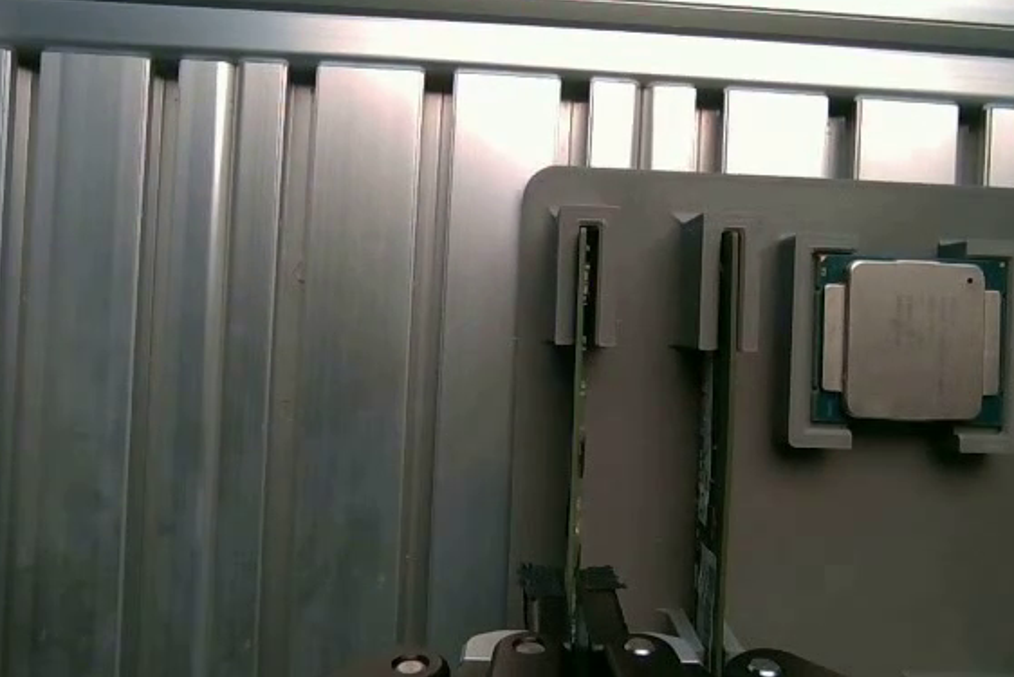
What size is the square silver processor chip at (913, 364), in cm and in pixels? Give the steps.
Real span ≈ 4.3 cm
Endpoints: (912, 420), (917, 263)
Span in the image = √((917 - 912)² + (420 - 263)²) = 157 px
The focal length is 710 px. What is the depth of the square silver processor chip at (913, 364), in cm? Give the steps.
Depth = focal length × real span / span in the image = 710 × 4.3 / 157 = 19.4 cm
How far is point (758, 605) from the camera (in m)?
0.204
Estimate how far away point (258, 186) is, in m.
0.204
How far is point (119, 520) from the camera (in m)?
0.200
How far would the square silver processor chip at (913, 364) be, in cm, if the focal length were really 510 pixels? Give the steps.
Depth = focal length × real span / span in the image = 510 × 4.3 / 157 = 14.0 cm
